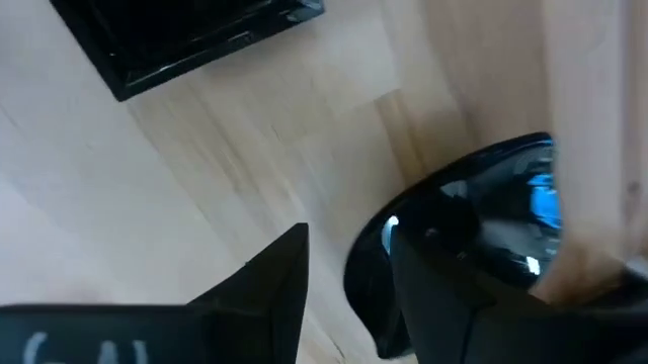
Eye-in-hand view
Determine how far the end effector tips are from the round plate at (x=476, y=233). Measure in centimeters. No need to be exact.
5
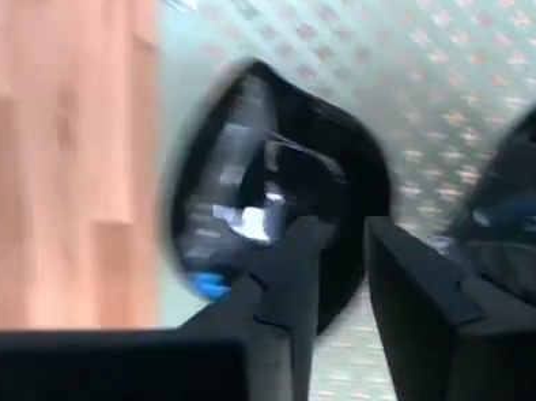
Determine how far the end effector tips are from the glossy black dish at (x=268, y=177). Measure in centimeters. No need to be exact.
6
